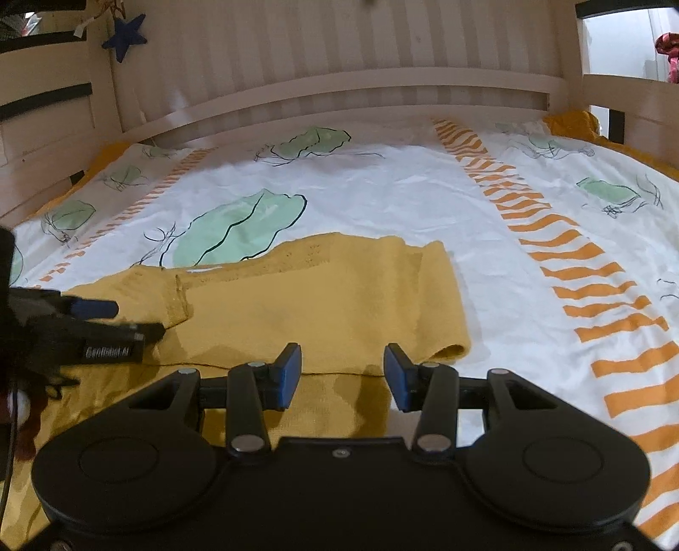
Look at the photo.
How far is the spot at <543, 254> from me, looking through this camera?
26.3cm.
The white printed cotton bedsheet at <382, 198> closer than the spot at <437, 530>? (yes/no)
No.
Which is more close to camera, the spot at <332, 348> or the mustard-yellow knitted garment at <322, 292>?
The spot at <332, 348>.
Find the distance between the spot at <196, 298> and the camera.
27.3cm.
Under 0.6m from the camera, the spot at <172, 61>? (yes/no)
No.
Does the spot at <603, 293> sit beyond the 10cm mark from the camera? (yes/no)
Yes.
